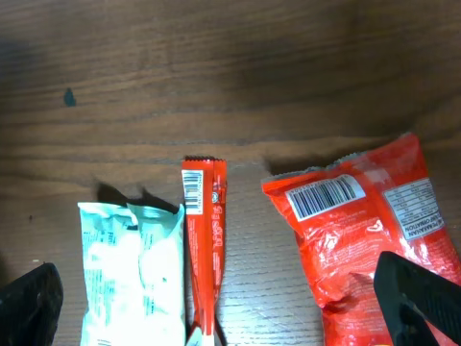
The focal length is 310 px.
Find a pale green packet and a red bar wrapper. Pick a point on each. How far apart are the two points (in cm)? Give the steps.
Pale green packet: at (131, 234), depth ≈ 21.9 cm
Red bar wrapper: at (357, 206), depth ≈ 18.9 cm
Difference in the image plane ≈ 14.7 cm
Depth difference = 21.9 − 18.9 = 3.0 cm
Total distance = √(difference in the image plane² + depth difference²) = √(14.7² + 3.0²) = 15.0 cm
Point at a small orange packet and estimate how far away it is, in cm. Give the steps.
Position in the image: (204, 171)
Opposite edges: (189, 252), (224, 252)
Size in the image = 224 − 189 = 35 px
Physical size ≈ 2.5 cm
Distance from the camera = focal length × physical size / size in the image = 310 × 2.5 / 35 = 22.1 cm
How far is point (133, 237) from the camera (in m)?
0.219
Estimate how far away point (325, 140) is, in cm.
22.7
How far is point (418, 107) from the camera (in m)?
0.219
